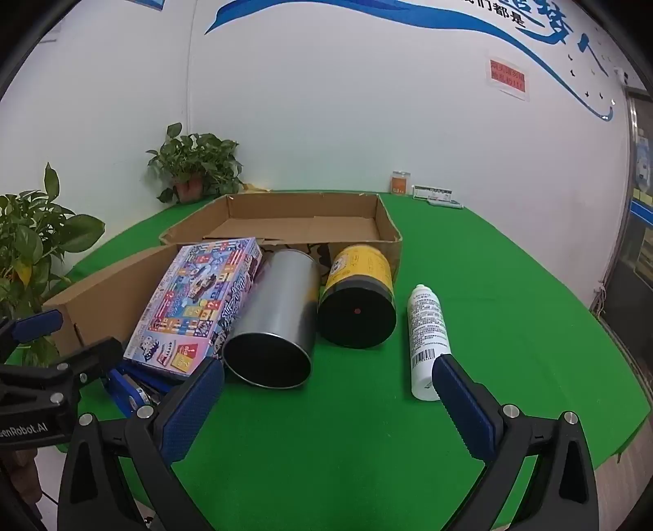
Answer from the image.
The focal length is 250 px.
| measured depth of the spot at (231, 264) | 11.4 inches. |
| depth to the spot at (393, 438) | 8.2 inches. |
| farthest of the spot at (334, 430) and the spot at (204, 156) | The spot at (204, 156). |
